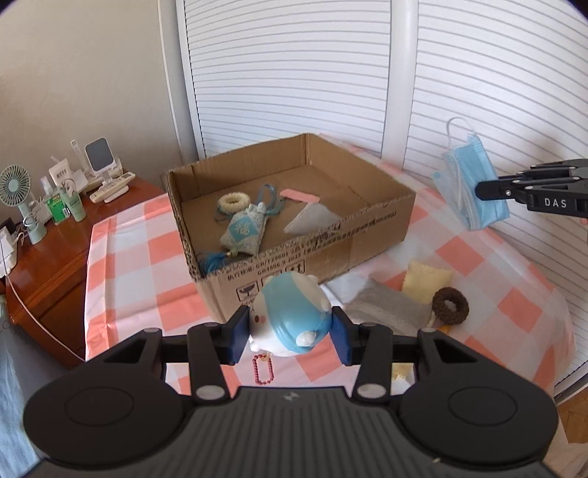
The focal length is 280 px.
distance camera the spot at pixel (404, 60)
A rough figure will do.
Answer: Roughly 38 centimetres.
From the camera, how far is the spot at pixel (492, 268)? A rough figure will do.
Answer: It's roughly 29 centimetres from the lens.
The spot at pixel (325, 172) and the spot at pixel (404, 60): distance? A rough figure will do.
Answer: Roughly 27 centimetres.
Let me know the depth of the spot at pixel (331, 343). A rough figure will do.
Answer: That's 25 centimetres.
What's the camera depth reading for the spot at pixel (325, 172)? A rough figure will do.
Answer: Around 46 centimetres.
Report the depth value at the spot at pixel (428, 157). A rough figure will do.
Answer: Maybe 47 centimetres.
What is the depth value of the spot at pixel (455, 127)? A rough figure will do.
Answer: It's roughly 40 centimetres from the lens.
